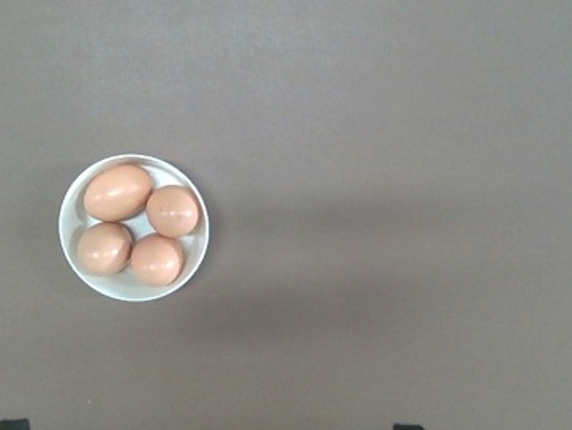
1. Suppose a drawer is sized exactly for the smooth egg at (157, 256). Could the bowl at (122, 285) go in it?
no
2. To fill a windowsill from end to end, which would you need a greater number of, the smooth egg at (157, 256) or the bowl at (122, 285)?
the smooth egg
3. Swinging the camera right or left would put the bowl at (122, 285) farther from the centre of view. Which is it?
right
